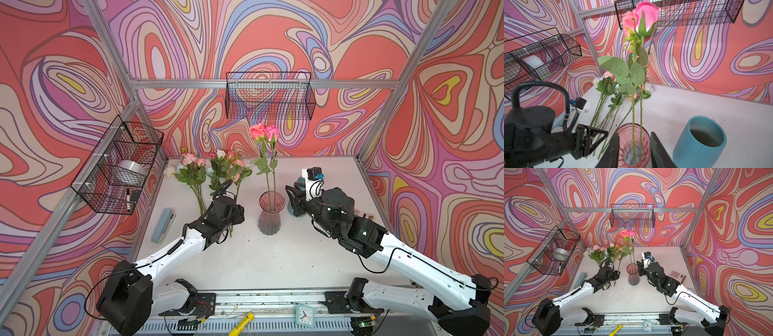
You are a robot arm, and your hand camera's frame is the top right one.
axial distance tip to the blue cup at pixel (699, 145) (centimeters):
5.8
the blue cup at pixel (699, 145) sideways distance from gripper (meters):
0.132 to the right
